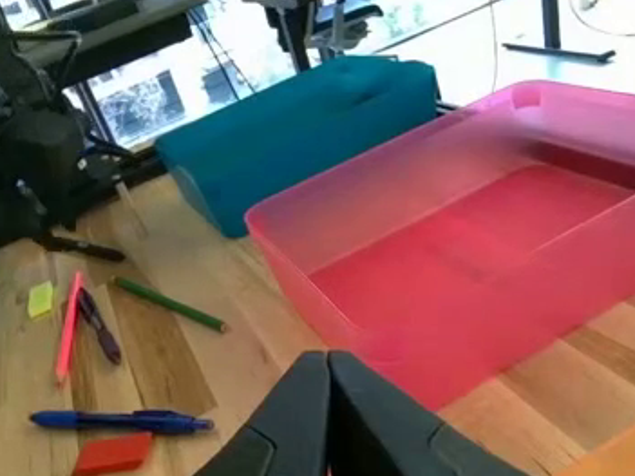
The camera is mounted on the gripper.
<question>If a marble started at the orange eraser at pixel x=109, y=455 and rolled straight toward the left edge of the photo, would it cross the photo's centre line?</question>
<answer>no</answer>
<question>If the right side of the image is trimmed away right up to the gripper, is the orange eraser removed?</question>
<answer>no</answer>
